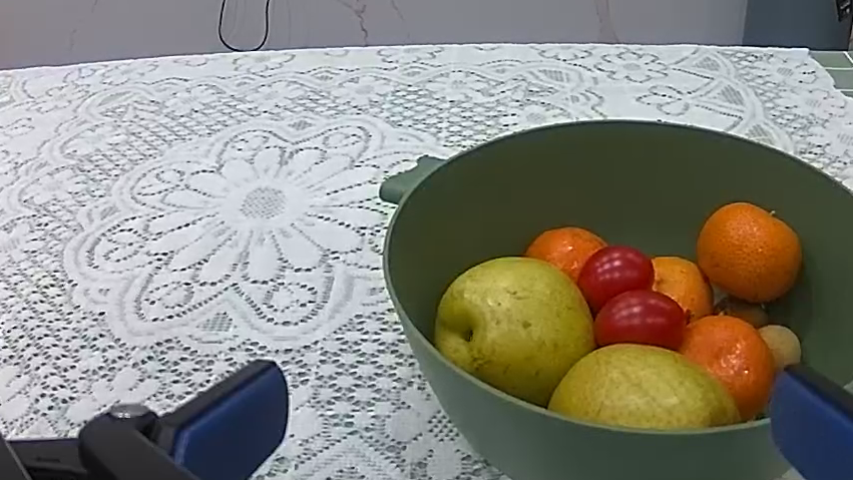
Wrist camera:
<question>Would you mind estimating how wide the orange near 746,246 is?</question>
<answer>Roughly 0.047 m</answer>
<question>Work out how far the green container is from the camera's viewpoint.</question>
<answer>Roughly 0.363 m</answer>
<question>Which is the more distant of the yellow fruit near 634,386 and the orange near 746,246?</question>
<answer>The orange</answer>
